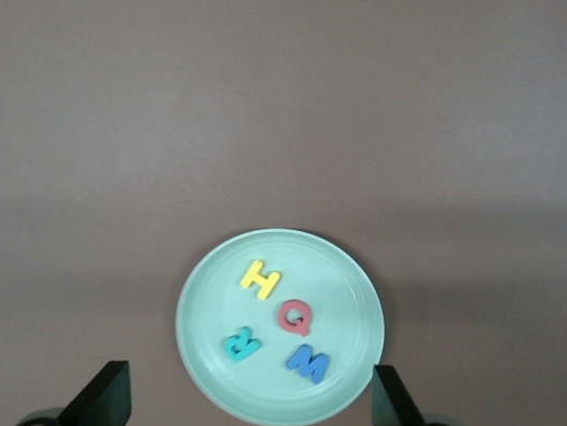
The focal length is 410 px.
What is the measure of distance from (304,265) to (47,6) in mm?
353

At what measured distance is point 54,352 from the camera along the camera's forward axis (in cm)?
43.7

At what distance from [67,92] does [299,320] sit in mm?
322

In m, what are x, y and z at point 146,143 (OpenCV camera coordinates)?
(-0.135, -0.068, 0.406)

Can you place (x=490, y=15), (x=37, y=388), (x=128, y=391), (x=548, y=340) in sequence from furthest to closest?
(x=37, y=388)
(x=548, y=340)
(x=490, y=15)
(x=128, y=391)

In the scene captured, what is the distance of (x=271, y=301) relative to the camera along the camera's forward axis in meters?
0.409

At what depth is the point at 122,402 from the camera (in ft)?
0.457

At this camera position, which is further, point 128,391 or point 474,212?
point 474,212

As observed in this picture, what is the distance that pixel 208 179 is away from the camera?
0.406 m

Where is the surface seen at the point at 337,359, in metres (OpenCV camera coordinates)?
(0.054, 0.148, 0.408)

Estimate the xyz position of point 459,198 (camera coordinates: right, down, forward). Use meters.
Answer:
(0.166, -0.013, 0.390)

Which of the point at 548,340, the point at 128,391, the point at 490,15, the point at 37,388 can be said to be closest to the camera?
the point at 128,391

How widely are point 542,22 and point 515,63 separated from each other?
0.127 feet

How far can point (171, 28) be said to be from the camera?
393mm

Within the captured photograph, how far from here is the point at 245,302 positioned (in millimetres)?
411

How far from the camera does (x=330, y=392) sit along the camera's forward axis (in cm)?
40.4

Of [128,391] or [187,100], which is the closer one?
[128,391]

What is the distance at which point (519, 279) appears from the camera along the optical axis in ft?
1.291

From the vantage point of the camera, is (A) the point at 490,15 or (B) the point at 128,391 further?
(A) the point at 490,15

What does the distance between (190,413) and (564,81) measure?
0.491 m

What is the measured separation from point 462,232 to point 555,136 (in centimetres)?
11.9

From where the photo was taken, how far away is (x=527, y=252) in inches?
15.38

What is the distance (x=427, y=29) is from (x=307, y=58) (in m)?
0.110
